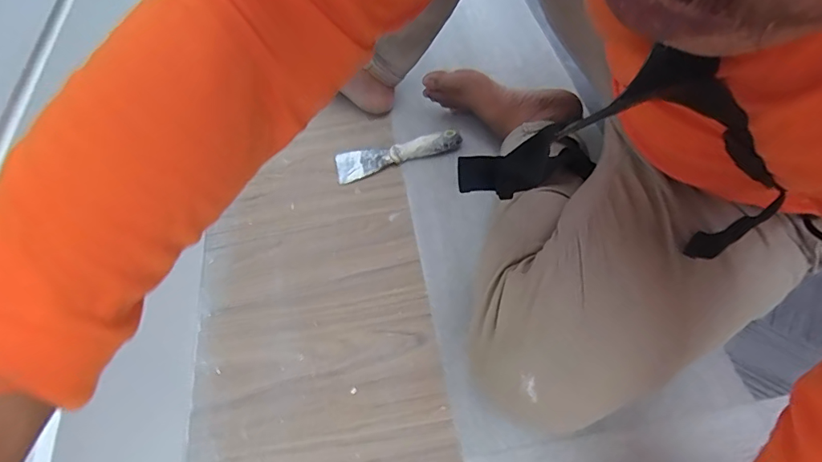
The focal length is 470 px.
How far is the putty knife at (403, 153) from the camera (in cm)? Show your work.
Edge pixels: (336, 171), (462, 139)
Physical size across the view ~ 19.3 cm
Apparent size = sqrt((462 - 336)**2 + (171 - 139)**2) = 130 px
Distance from the camera = focal length * physical size / apparent size = 470 * 19.3 / 130 = 69.8 cm
